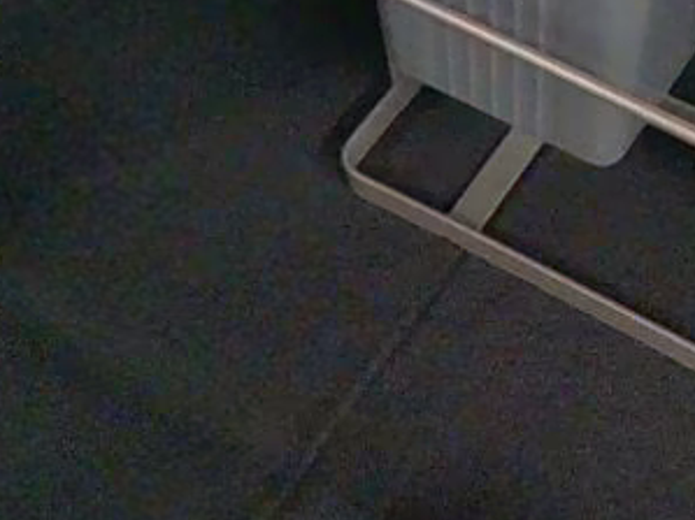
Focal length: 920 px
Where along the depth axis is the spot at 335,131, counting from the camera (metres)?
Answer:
0.261 metres
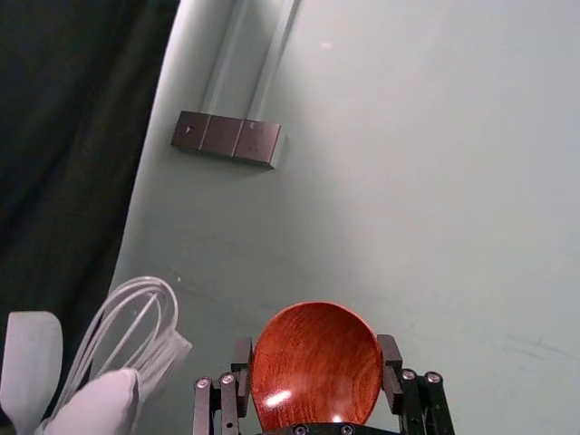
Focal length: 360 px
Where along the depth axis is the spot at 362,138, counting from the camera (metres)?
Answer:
0.719 metres
